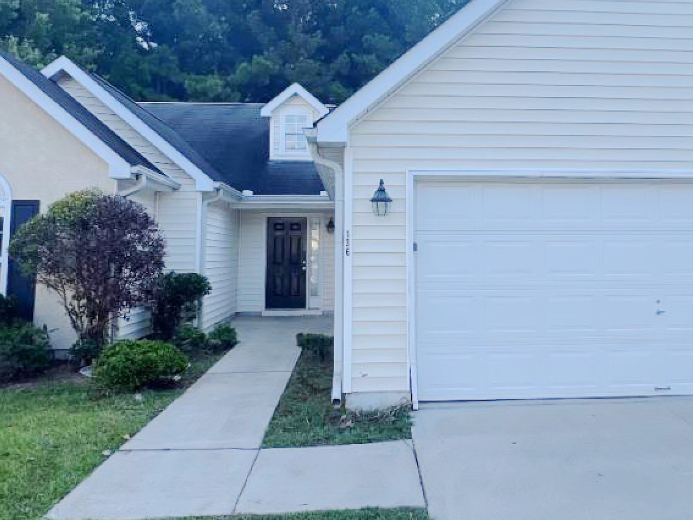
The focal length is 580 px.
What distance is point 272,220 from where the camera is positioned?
1465 cm

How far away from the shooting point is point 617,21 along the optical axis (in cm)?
633

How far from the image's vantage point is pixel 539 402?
655 cm

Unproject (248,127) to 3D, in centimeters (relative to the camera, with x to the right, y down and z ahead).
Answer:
(-279, -391, 1694)

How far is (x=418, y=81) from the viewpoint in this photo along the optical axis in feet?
20.9

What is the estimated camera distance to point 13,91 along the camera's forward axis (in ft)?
30.2

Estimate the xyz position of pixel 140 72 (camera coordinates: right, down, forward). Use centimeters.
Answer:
(-933, -863, 2671)

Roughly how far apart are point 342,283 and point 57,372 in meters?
4.78

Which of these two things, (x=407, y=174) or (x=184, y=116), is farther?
(x=184, y=116)

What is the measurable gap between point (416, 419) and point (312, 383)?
1.90 m

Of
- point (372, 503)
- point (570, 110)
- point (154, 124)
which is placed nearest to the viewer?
point (372, 503)

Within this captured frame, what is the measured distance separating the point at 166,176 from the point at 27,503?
749 cm

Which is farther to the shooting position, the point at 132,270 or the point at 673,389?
the point at 132,270

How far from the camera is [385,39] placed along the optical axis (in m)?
26.7

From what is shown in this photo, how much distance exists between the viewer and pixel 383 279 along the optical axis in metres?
6.41

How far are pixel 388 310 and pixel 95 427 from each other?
3178 mm

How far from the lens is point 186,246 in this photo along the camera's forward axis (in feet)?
37.2

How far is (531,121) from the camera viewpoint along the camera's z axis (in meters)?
6.36

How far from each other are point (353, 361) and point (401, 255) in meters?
1.26

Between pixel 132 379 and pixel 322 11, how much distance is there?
24.7 m

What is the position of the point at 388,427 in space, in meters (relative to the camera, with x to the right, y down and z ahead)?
(0.44, 1.63, 5.94)

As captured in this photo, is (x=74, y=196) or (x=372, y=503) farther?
(x=74, y=196)

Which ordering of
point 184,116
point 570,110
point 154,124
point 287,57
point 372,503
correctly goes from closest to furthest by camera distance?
point 372,503 → point 570,110 → point 154,124 → point 184,116 → point 287,57
